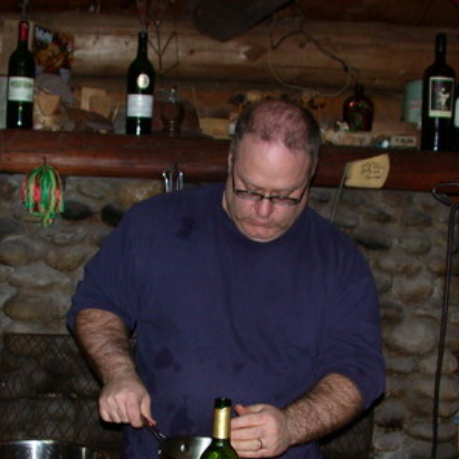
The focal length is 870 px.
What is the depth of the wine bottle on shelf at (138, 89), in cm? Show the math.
Edges: (142, 30), (139, 135)
Actual span ≈ 40.0 cm
Apparent span = √((142 - 139)² + (135 - 30)²) = 105 px
Distance = focal length · actual span / apparent span = 870 · 40.0 / 105 = 331.4 cm
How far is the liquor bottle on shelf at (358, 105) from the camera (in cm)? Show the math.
Edges: (360, 83), (356, 132)
Actual span ≈ 20.0 cm
Apparent span = √((360 - 356)² + (132 - 83)²) = 49 px
Distance = focal length · actual span / apparent span = 870 · 20.0 / 49 = 355.1 cm
